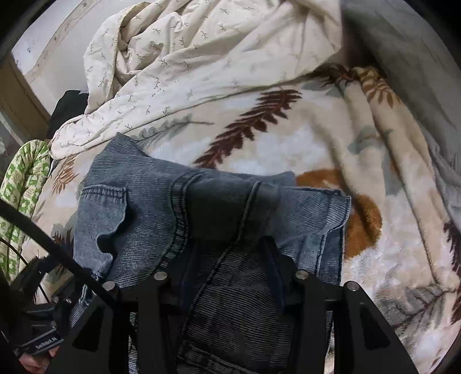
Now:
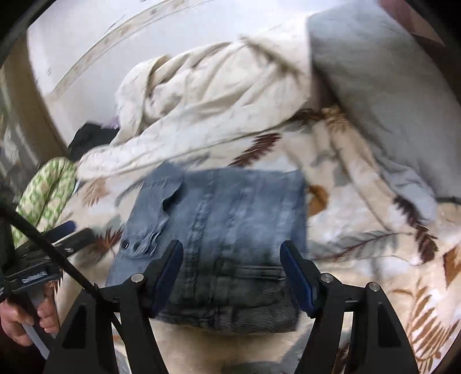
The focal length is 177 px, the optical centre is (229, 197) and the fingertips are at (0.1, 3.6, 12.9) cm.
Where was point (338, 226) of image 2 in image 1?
[382, 272]
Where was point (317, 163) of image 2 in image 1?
[358, 147]
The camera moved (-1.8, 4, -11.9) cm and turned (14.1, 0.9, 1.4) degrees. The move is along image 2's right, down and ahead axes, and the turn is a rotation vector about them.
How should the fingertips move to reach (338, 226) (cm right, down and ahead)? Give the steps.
Match in image 1: (382, 272)
Lens distortion: too large to triangulate
Depth ≈ 19.1 cm
Right of the camera ≈ 13.8 cm
Down from the camera ≈ 3.8 cm
Offset = (right, down, depth) − fingertips = (13.8, 3.8, 19.1) − (0.1, 3.6, 12.9) = (13.7, 0.2, 6.2) cm
Would closing now pinch that exact spot? no
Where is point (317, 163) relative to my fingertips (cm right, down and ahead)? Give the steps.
Match in image 1: (358, 147)
Lens distortion: too large to triangulate
Depth ≈ 27.5 cm
Right of the camera ≈ 15.1 cm
Down from the camera ≈ -5.8 cm
Offset = (right, down, depth) − fingertips = (15.1, -5.8, 27.5) − (0.1, 3.6, 12.9) = (15.0, -9.4, 14.6) cm
Would closing now pinch that exact spot? no
